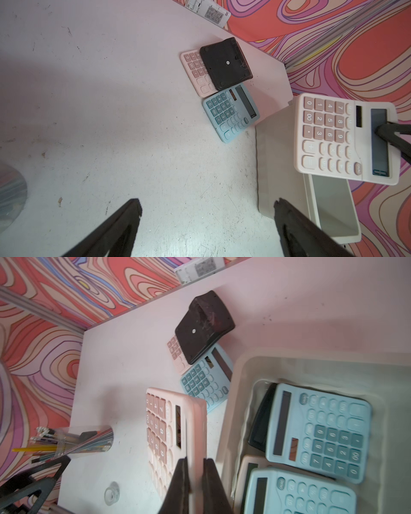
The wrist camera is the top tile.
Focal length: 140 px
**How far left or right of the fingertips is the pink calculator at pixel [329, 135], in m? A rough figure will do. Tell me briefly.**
Close to 0.20 metres to the right.

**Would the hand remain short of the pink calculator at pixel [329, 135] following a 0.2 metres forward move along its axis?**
no

